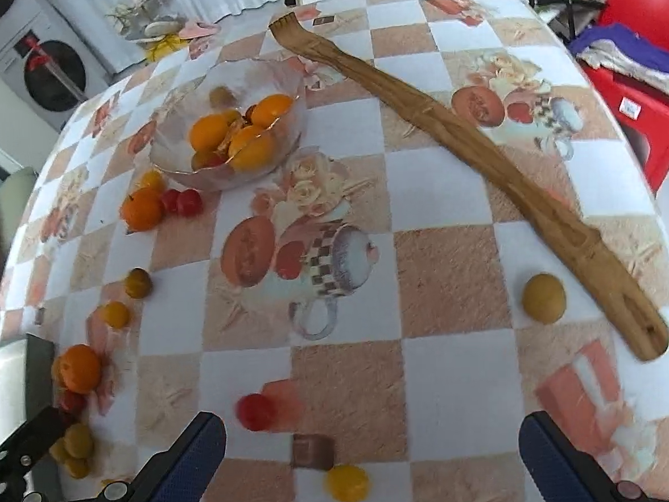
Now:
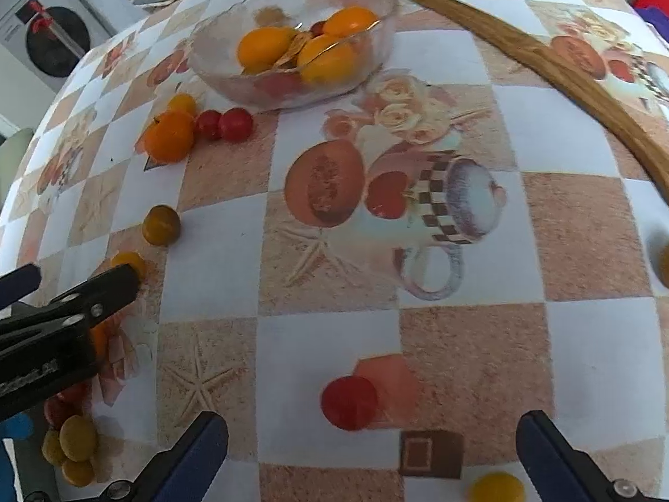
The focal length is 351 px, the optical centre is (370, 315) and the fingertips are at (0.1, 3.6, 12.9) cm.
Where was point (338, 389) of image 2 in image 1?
[248, 404]
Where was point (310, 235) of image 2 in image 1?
[236, 293]
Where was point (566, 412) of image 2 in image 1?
[418, 426]
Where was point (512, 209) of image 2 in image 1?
[382, 265]
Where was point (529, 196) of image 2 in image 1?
[398, 253]
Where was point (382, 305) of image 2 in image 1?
[280, 344]
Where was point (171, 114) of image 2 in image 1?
[142, 191]
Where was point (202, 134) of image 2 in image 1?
[167, 209]
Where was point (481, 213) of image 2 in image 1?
[356, 271]
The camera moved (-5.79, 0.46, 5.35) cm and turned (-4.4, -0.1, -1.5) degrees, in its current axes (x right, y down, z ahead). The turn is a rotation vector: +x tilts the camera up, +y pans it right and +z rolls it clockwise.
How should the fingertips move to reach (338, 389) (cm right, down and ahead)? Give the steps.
Same point in image 1: (248, 404)
Lens distortion: too large to triangulate
Depth by eye ~ 14.0 cm
Right of the camera = (x - centre x) * depth / focal length = (338 - 370) * 14.0 / 351 = -1.3 cm
Down from the camera = (y - centre y) * depth / focal length = (389 - 315) * 14.0 / 351 = 3.0 cm
From the fingertips = (right, down, depth) - fingertips = (-1.3, 3.0, 14.0) - (0.1, 3.6, 12.9) = (-1.4, -0.6, 1.1) cm
Between the fingers? maybe
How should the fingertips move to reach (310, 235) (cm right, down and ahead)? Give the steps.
Same point in image 1: (236, 293)
Lens distortion: too large to triangulate
Depth by eye ~ 15.9 cm
Right of the camera = (x - centre x) * depth / focal length = (310 - 370) * 15.9 / 351 = -2.7 cm
Down from the camera = (y - centre y) * depth / focal length = (235 - 315) * 15.9 / 351 = -3.6 cm
From the fingertips = (right, down, depth) - fingertips = (-2.7, -3.6, 15.9) - (0.1, 3.6, 12.9) = (-2.8, -7.2, 3.0) cm
Between the fingers? no
